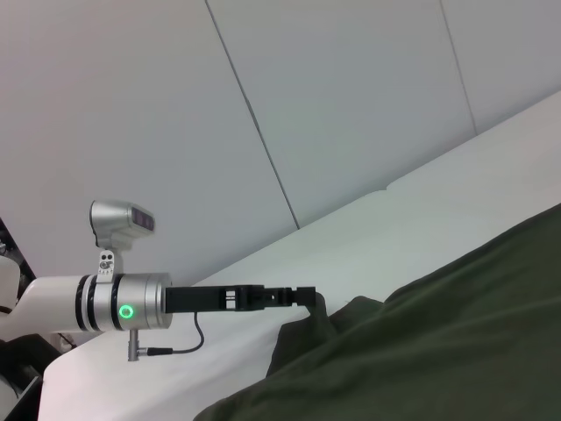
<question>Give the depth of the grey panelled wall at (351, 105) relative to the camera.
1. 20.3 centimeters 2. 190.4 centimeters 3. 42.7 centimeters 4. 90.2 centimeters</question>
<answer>4.</answer>
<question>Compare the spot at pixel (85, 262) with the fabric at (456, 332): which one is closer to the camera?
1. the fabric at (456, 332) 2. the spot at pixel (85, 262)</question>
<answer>1.</answer>
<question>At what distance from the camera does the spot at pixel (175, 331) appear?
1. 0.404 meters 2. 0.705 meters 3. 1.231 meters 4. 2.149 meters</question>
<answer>2.</answer>
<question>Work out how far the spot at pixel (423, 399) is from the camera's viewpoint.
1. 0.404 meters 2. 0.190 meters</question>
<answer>1.</answer>
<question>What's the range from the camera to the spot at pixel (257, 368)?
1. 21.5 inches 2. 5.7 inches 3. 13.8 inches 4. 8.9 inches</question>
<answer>1.</answer>
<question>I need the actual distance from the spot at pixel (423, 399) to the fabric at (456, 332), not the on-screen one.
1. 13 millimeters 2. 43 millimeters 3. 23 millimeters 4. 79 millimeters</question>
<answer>4.</answer>
